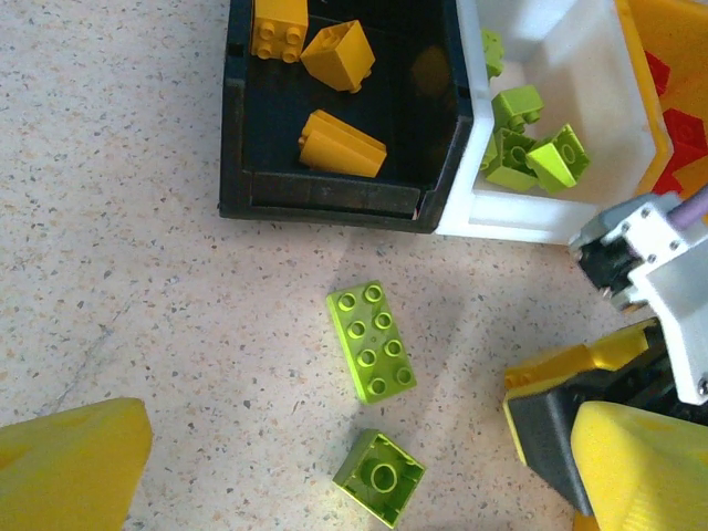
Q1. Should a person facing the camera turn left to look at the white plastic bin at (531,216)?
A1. yes

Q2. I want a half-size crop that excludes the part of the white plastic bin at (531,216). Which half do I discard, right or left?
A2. right

